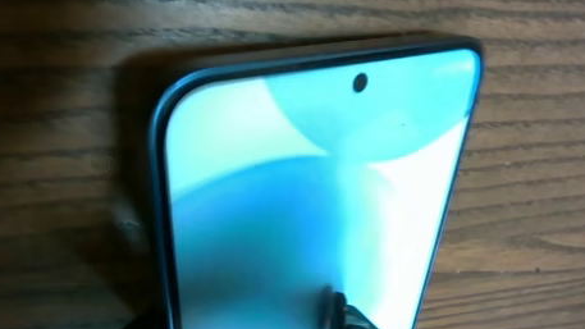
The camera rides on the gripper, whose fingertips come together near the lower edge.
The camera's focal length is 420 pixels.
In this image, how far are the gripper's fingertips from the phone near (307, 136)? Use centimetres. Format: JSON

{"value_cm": 4.6}

